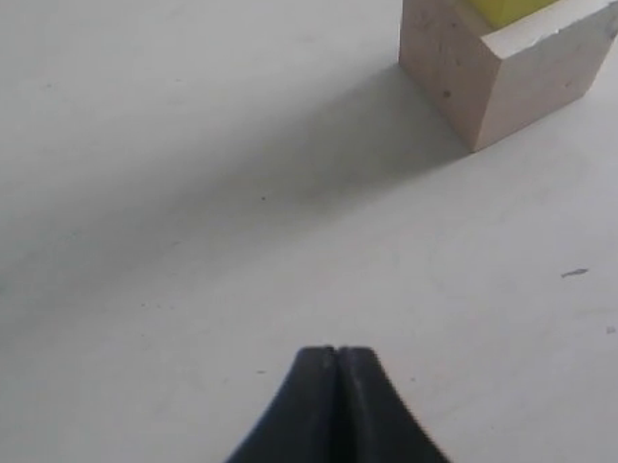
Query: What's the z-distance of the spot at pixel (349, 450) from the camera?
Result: 9.1 centimeters.
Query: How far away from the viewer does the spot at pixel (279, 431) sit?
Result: 8.7 centimeters.
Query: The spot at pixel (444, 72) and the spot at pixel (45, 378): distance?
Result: 25.2 centimeters.
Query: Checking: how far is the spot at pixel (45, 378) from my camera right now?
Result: 32.5 centimeters.
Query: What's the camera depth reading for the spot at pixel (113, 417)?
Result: 31.5 centimeters.
